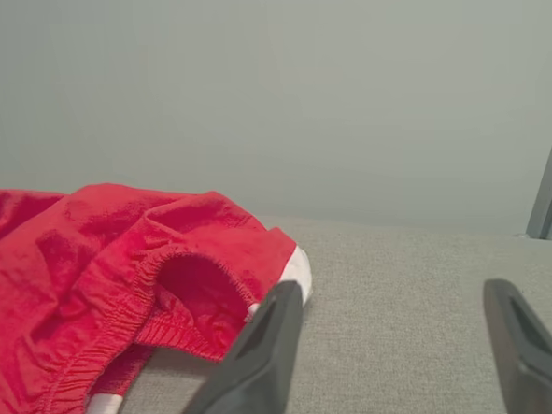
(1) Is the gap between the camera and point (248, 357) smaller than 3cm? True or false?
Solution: false
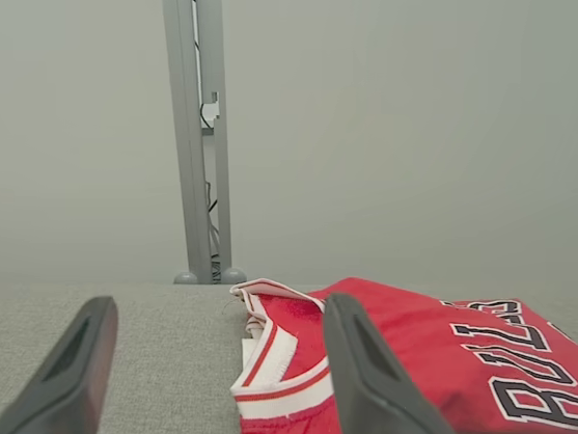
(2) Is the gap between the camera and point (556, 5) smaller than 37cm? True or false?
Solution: false
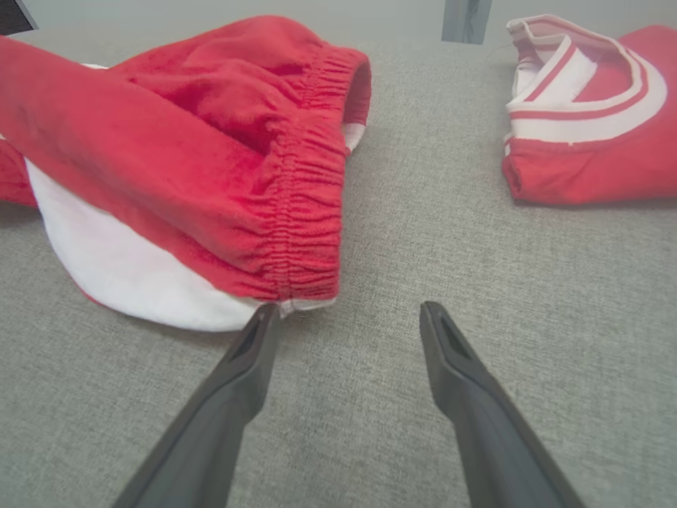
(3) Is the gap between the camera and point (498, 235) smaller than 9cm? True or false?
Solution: false
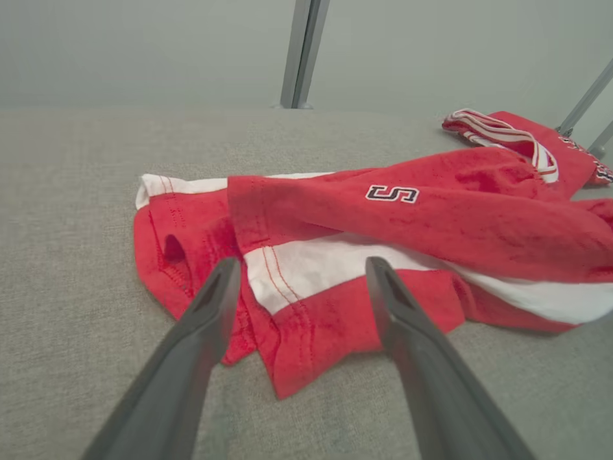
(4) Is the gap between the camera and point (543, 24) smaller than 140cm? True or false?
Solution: true
